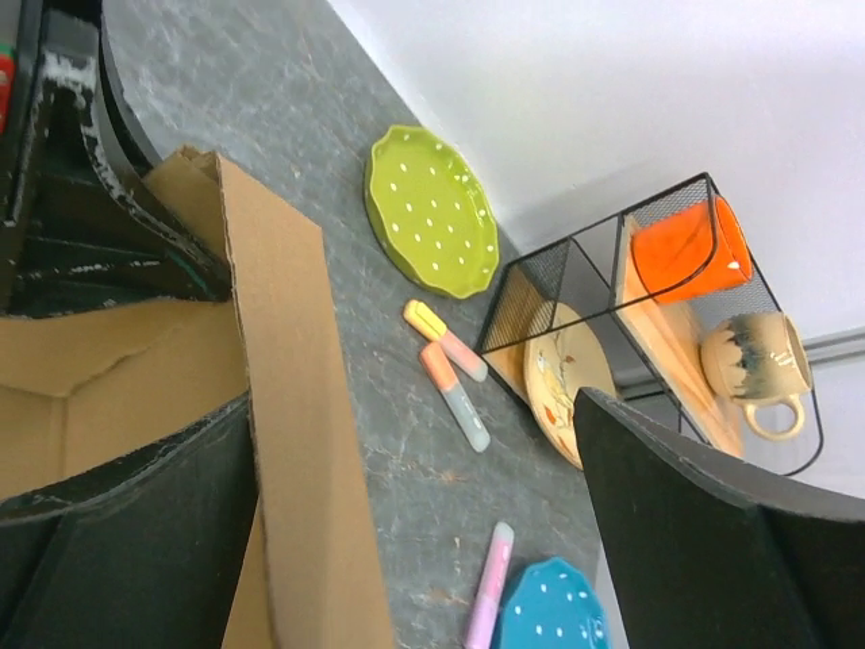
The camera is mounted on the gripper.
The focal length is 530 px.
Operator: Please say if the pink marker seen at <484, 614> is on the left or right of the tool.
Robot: right
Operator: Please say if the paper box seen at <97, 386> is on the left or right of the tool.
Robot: left
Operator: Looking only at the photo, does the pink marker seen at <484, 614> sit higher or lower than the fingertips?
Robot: Lower.
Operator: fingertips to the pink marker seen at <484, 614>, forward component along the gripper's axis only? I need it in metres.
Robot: 0.023
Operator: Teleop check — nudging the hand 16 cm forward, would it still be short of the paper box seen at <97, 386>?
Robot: No.
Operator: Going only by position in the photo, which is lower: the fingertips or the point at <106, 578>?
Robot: The point at <106, 578>.
